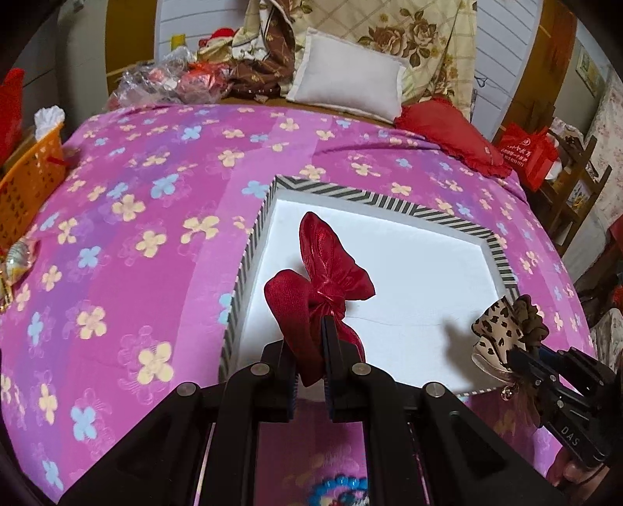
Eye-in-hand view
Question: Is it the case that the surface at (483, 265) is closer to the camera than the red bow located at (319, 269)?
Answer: nope

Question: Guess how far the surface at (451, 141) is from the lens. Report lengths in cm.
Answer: 55.1 centimetres

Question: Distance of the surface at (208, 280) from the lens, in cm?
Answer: 20.8 centimetres

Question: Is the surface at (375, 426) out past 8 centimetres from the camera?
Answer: nope

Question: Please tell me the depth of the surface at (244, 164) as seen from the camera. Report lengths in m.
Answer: 0.312 metres

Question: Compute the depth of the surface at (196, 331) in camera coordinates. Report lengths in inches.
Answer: 7.0 inches

